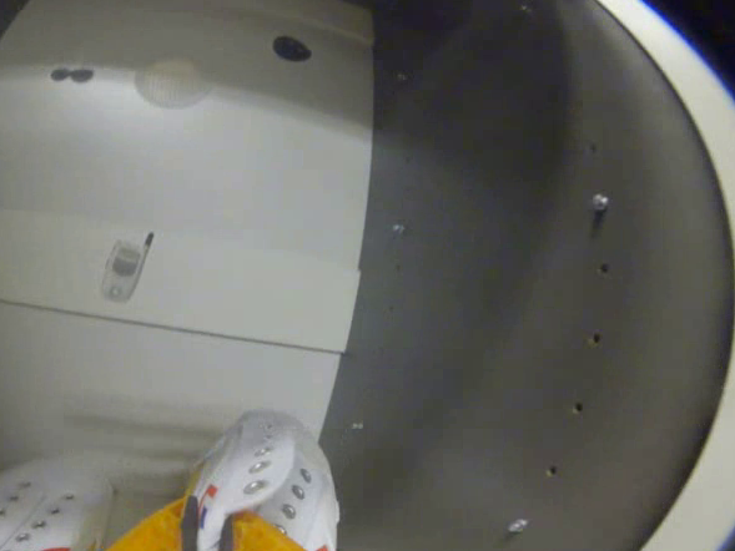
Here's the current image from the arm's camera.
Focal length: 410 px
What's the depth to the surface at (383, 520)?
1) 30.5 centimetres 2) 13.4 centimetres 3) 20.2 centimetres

3

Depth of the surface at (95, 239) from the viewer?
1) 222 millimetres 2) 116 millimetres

1

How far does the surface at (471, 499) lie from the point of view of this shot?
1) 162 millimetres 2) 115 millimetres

1

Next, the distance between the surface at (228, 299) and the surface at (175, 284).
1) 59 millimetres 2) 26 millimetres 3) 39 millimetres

3

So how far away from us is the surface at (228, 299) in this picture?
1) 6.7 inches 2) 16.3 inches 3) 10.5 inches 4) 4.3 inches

3

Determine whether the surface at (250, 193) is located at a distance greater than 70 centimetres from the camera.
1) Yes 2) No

2

